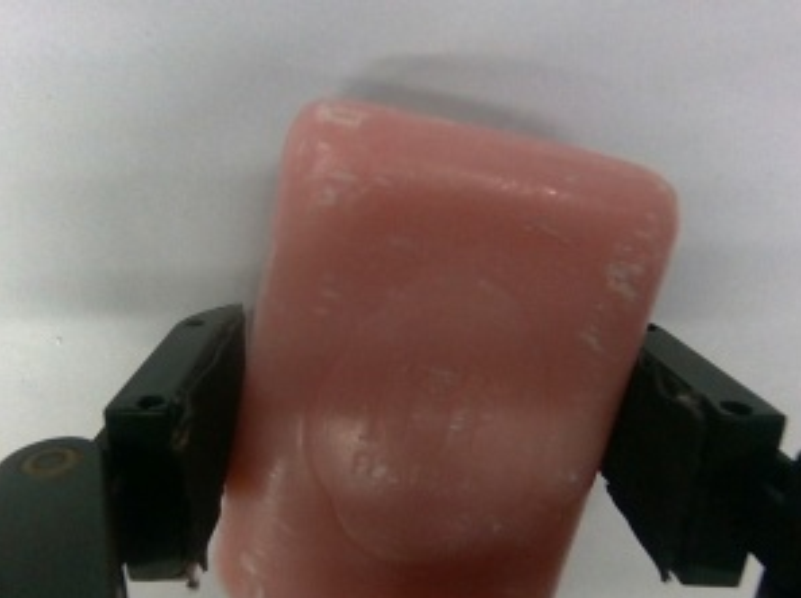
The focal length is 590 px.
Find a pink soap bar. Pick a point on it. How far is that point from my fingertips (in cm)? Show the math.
Where the fingertips would meet: at (398, 356), depth ≈ 11.2 cm
Pink soap bar: at (473, 238), depth ≈ 6.9 cm
Ahead = object depth − fingertip depth = 6.9 − 11.2 = -4.3 cm
Right of the fingertips ≈ 0.5 cm
Down from the fingertips ≈ -1.6 cm
Total distance = √(ahead² + right² + down²) = √((-4.3)² + 0.5² + (-1.6)²) = 4.6 cm
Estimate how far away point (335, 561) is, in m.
0.079
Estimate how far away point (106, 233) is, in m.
0.103
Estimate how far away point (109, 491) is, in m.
0.062
